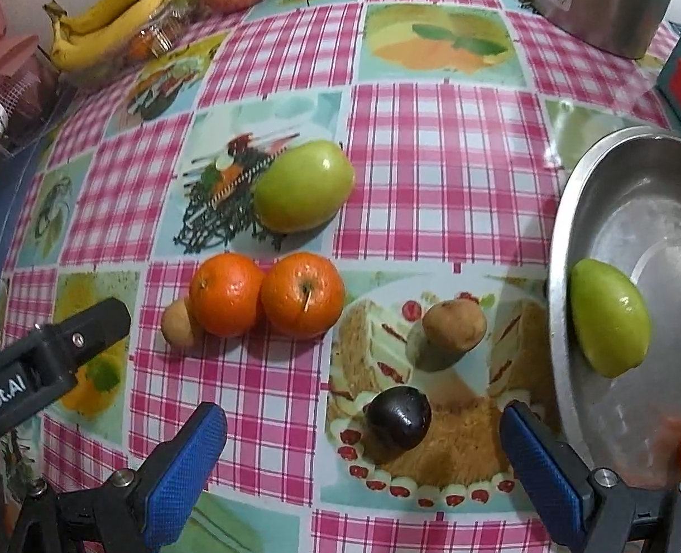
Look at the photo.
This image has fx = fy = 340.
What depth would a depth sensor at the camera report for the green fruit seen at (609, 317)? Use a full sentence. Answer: As far as I can tell, the green fruit seen at (609, 317) is 4.2 inches from the camera.
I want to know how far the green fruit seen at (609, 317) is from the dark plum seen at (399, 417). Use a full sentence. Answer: The Euclidean distance from the green fruit seen at (609, 317) to the dark plum seen at (399, 417) measures 3.8 inches.
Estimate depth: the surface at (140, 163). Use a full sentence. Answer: Seen from the camera, the surface at (140, 163) lies at a depth of 9.1 inches.
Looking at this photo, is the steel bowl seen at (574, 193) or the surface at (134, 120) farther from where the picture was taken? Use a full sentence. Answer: Given the steel bowl seen at (574, 193) and the surface at (134, 120), the farther one from the lens is the surface at (134, 120).
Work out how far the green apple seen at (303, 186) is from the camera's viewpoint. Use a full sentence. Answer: Measured from the camera, the green apple seen at (303, 186) is 5.9 inches away.
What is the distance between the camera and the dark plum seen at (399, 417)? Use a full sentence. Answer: Along the camera's viewing axis, the dark plum seen at (399, 417) is 4.9 inches out.
